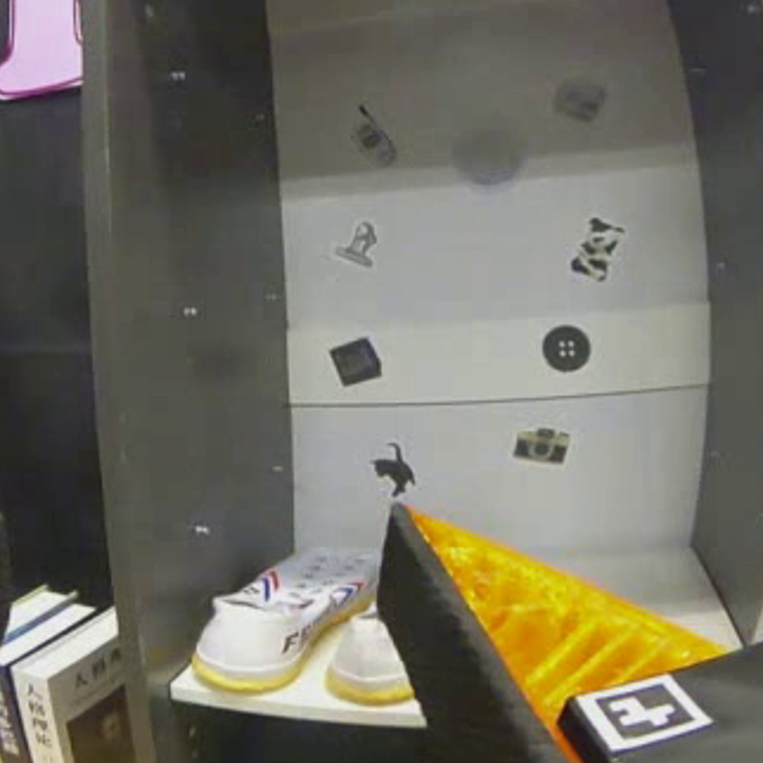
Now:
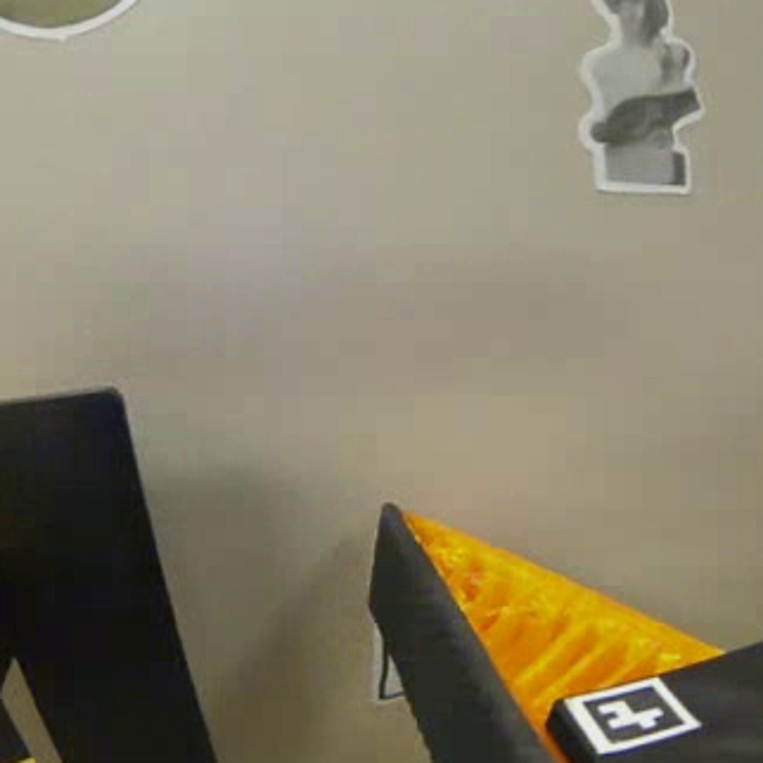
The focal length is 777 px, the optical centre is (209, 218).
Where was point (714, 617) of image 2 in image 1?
hidden
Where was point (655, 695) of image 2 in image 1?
on the gripper
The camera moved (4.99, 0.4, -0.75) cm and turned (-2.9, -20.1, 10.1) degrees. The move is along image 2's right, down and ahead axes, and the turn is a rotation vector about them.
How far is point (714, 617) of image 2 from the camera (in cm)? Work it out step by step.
Match in image 1: hidden, so can't triangulate
Estimated depth ≈ 14.0 cm
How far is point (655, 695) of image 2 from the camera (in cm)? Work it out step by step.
Match in image 1: it moves with the camera, so can't triangulate
Estimated depth ≈ 6.2 cm
